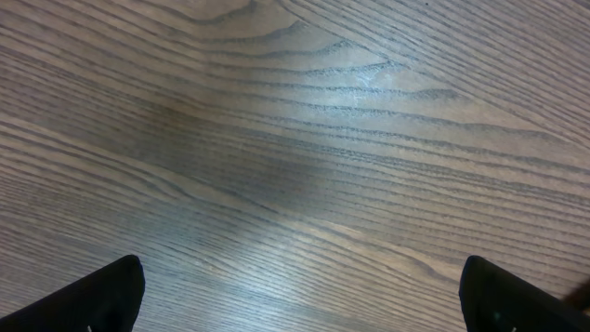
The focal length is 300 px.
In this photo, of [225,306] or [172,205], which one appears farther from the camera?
[225,306]

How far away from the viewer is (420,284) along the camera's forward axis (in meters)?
0.247

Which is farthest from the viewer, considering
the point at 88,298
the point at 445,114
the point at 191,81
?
the point at 445,114

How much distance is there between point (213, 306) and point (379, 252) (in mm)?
137

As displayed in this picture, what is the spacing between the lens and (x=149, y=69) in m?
0.190

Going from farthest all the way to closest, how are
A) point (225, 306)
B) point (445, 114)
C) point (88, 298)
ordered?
point (225, 306)
point (445, 114)
point (88, 298)

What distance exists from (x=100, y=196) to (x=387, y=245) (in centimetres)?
21.3

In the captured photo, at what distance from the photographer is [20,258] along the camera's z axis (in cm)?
21.2

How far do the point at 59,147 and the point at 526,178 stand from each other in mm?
338

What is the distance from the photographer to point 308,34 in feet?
0.636

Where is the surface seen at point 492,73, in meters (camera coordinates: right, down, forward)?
(0.140, -0.065, 0.211)

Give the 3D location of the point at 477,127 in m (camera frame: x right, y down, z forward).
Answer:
(0.134, -0.028, 0.219)

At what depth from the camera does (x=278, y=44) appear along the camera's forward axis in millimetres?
194

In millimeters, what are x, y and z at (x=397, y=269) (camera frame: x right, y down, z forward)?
(82, 83, 242)

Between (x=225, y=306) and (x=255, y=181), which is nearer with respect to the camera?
(x=255, y=181)

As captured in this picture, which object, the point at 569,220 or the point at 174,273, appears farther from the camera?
the point at 569,220

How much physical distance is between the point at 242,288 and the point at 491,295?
19.3cm

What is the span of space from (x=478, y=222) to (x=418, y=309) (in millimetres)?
88

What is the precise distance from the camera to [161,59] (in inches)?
7.47

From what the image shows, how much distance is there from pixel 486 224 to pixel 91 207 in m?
0.297

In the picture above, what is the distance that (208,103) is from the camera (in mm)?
198

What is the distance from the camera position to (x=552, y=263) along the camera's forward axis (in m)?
0.255

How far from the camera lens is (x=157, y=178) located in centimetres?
20.7
